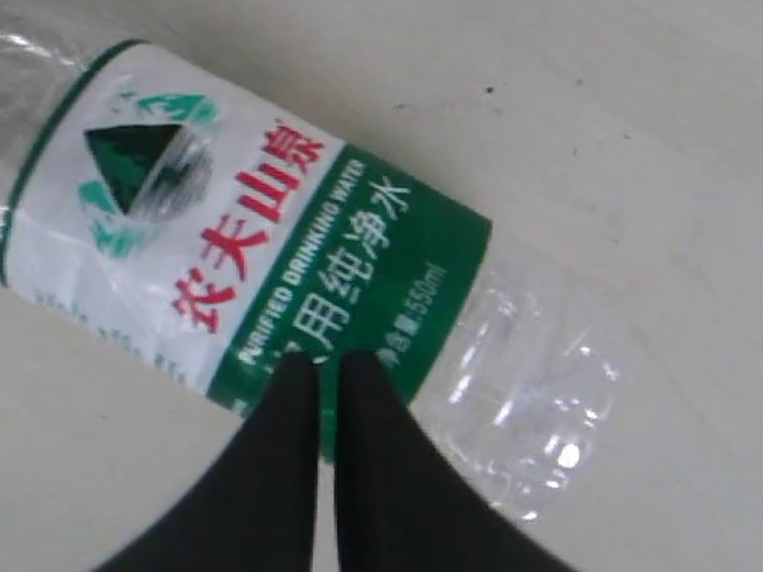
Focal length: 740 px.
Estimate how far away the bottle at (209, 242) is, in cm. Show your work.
Real size ≈ 6.5 cm
Edges: (149, 362), (277, 108)
Size in pixels = √((277 - 149)² + (362 - 108)²) = 284 px
Distance from the camera = focal length × real size / size in pixels = 740 × 6.5 / 284 = 16.9 cm
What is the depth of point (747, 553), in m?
0.205
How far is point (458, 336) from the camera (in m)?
0.202
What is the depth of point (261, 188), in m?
0.160
